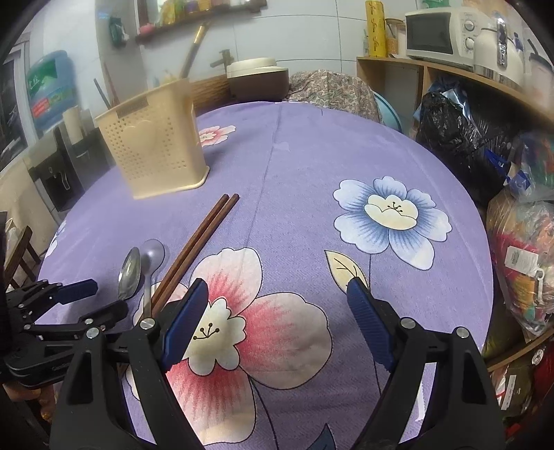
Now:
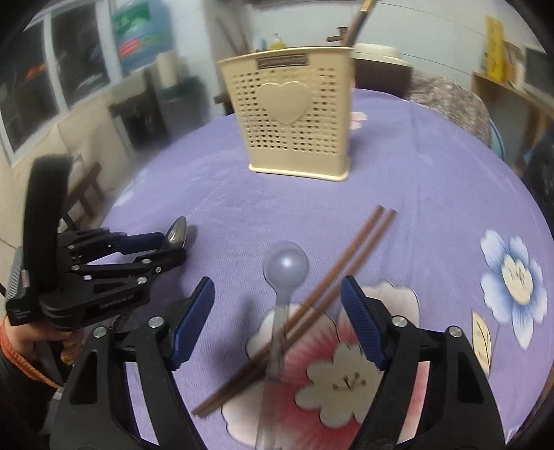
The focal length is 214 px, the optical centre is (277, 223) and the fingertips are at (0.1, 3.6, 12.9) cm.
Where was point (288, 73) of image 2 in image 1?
[138, 115]
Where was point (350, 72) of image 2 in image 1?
[178, 100]
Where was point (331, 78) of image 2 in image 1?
[165, 110]
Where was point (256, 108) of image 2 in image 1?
[124, 149]
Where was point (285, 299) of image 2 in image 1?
[149, 281]
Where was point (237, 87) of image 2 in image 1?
[109, 136]
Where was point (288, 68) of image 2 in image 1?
[137, 112]
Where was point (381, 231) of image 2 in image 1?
[225, 213]
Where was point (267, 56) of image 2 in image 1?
[122, 107]
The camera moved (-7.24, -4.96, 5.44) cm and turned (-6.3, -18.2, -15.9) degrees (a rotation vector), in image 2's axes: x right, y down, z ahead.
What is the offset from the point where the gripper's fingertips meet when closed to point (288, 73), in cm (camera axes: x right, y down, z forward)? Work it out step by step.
In image 1: (138, 115)
Lens distortion: too large to triangulate
Estimated depth ≈ 16.6 cm
Right of the camera ≈ 1.1 cm
Down from the camera ≈ -14.2 cm
From the fingertips = (right, down, depth) - fingertips = (1.1, -14.2, 16.6) - (0.1, 3.6, 12.9) = (1.0, -17.8, 3.7) cm
Would closing now pinch that exact spot? no
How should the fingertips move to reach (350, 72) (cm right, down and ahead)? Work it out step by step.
In image 1: (178, 100)
Lens distortion: too large to triangulate
Estimated depth ≈ 15.1 cm
Right of the camera ≈ 6.8 cm
Down from the camera ≈ -13.9 cm
From the fingertips = (right, down, depth) - fingertips = (6.8, -13.9, 15.1) - (0.1, 3.6, 12.9) = (6.7, -17.5, 2.2) cm
Would closing now pinch that exact spot? no
